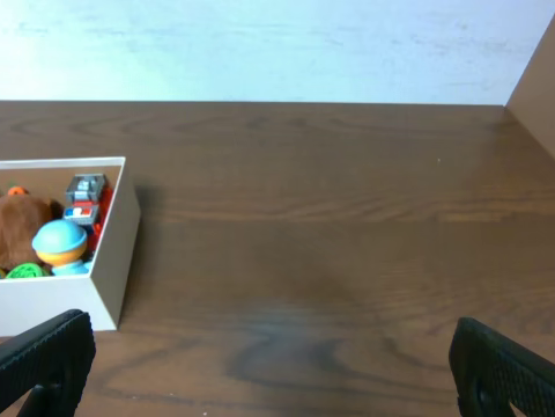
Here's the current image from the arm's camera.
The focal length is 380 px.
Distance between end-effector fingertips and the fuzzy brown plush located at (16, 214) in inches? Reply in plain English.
17.1in away.

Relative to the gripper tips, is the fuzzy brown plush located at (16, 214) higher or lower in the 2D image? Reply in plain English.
In the 2D image, the fuzzy brown plush located at (16, 214) appears higher than the gripper tips.

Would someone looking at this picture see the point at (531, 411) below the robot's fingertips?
Yes.

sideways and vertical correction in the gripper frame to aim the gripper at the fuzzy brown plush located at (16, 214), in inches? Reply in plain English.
Go 11.3in left and 4.4in down.

